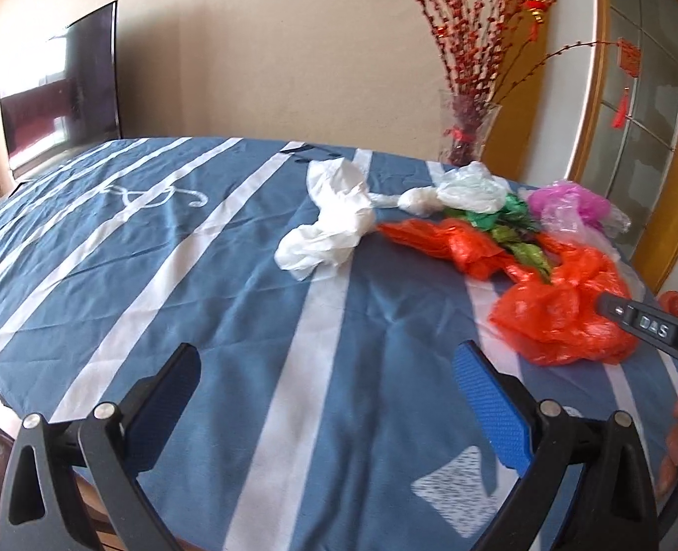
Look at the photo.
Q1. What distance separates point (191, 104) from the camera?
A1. 869mm

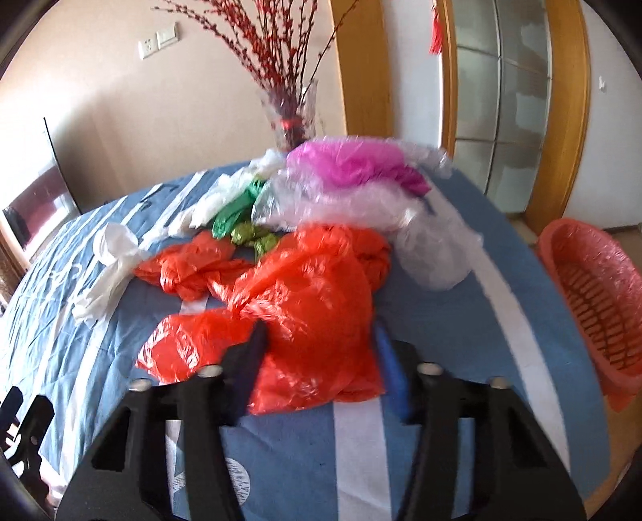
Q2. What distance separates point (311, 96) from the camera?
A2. 444mm

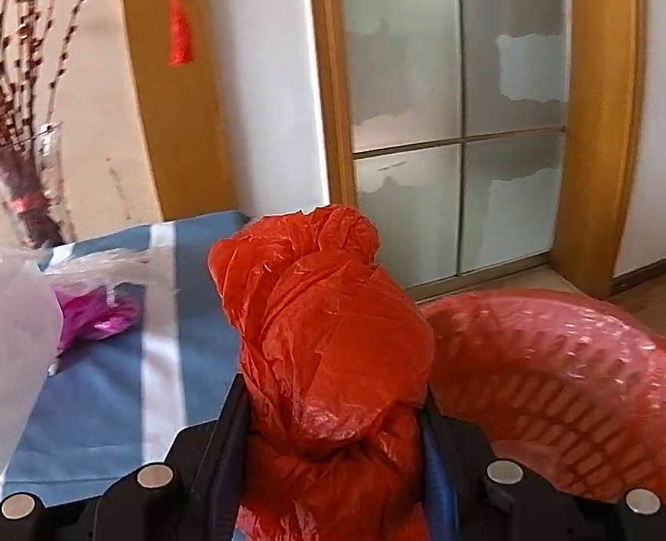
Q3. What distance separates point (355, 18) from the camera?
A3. 1134mm

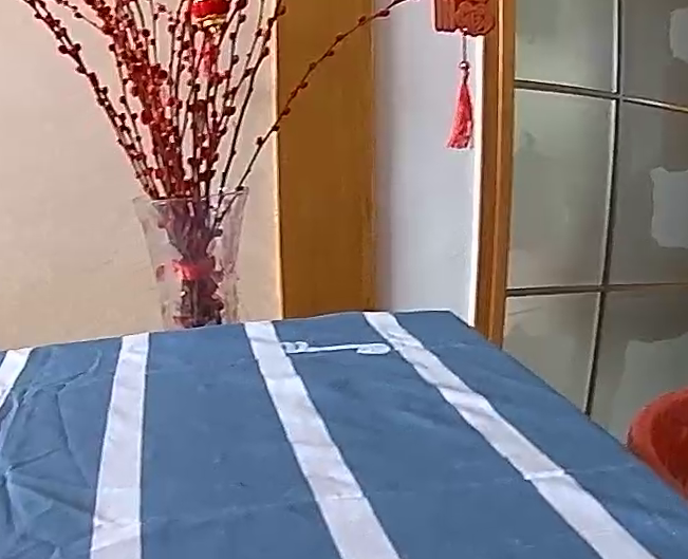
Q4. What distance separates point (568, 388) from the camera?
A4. 1686mm

